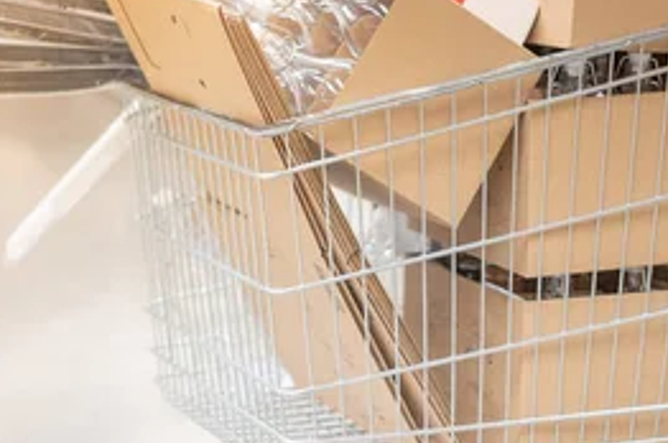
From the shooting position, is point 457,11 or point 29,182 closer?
point 457,11

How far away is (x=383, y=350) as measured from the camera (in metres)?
1.81

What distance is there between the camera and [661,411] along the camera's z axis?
1.82 metres

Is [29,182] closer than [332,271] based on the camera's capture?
No

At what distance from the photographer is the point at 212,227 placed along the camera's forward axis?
1.87m

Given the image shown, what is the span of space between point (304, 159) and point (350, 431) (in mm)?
364

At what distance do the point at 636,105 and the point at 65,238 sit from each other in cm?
285

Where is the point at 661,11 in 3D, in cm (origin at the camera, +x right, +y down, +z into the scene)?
(34, -22, 168)

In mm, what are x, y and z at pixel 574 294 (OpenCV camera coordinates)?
(267, 80, 1795)

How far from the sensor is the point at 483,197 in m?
1.73

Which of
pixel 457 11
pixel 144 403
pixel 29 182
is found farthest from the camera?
pixel 29 182

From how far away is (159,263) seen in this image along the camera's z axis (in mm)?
1962

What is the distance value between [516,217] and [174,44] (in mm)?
408

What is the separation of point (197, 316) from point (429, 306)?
29cm

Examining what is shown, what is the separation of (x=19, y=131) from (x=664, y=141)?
14.1 ft

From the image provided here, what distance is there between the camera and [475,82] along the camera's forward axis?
1.60m

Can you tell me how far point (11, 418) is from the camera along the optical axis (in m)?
3.24

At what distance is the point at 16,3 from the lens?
173 cm

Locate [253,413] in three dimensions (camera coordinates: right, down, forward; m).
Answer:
(-0.09, 0.22, 1.88)

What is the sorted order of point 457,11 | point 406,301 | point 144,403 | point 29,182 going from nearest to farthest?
1. point 457,11
2. point 406,301
3. point 144,403
4. point 29,182

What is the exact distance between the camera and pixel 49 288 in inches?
156

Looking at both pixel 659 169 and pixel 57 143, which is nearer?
pixel 659 169

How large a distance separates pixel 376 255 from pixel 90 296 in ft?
5.99
